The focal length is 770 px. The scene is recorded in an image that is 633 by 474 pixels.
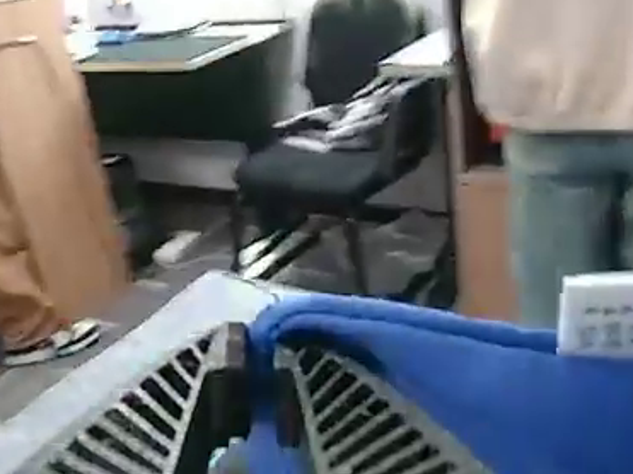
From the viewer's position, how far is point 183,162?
293.7 centimetres

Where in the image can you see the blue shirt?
[582, 466]

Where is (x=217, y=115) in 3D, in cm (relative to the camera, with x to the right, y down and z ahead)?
(-35.7, -44.0, 277.3)

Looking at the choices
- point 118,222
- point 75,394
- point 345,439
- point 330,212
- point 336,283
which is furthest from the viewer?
point 118,222

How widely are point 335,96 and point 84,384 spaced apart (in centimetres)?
194.6

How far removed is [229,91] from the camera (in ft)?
8.938

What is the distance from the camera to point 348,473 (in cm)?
9.2

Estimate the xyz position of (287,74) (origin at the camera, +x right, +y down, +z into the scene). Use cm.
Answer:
(-10.6, -59.6, 281.2)

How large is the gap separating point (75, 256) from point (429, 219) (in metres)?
1.099

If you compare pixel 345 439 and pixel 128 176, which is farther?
pixel 128 176

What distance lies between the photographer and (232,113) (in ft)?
9.043

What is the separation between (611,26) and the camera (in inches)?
38.07

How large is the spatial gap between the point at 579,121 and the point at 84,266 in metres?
1.717

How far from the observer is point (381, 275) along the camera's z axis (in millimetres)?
2326

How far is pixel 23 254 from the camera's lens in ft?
7.093

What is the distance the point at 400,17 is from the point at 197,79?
782 mm

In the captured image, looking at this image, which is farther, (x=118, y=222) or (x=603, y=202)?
(x=118, y=222)

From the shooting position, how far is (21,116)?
210.4 centimetres
